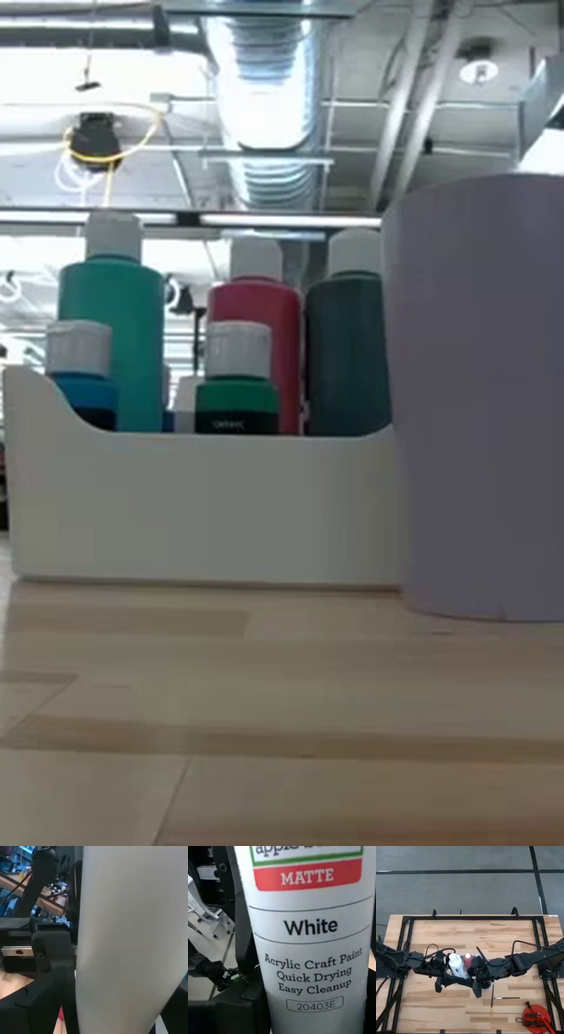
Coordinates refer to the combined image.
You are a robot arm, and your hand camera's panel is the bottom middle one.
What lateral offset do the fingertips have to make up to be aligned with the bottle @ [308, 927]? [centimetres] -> Maybe 0.6 cm left.
